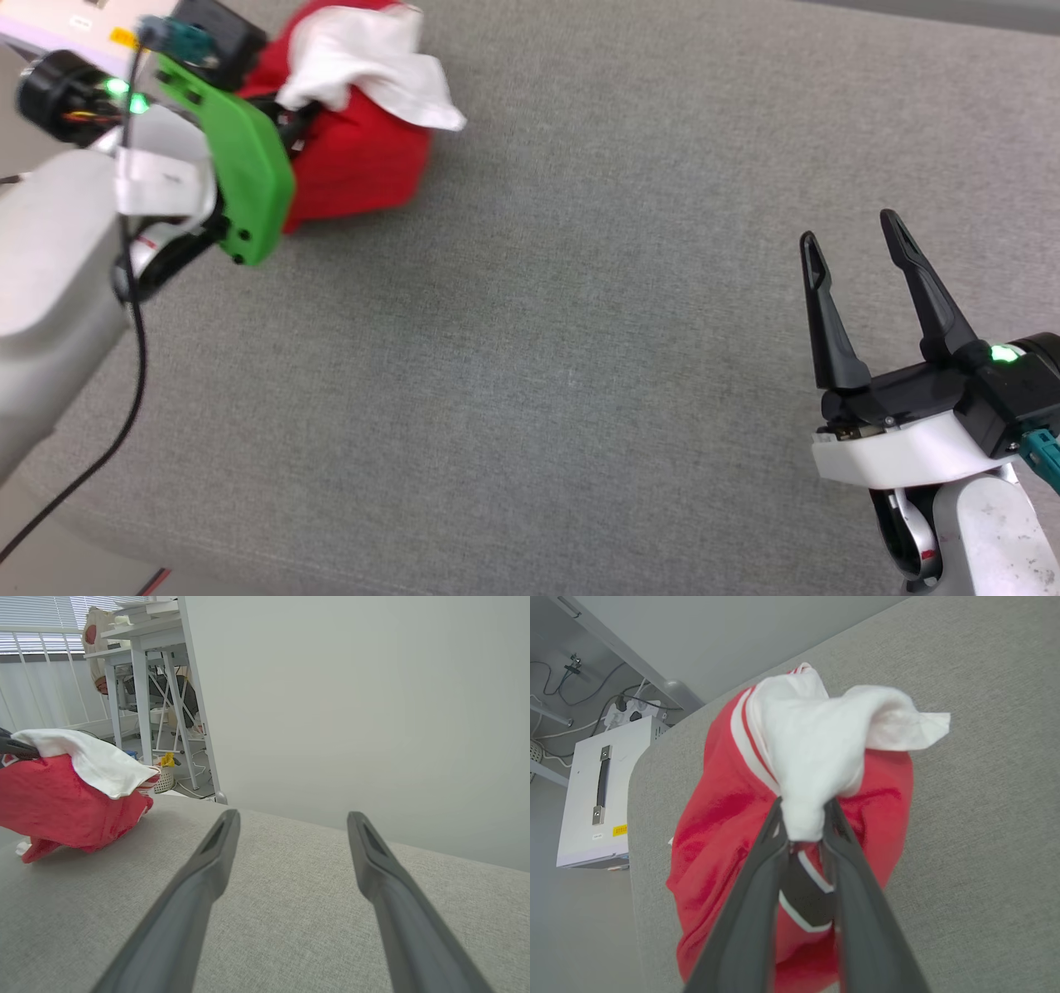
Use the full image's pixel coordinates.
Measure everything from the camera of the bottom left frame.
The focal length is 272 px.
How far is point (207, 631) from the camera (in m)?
0.635
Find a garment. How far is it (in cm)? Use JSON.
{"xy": [53, 800], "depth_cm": 27.3}
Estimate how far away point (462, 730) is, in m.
0.429
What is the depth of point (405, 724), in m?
0.472
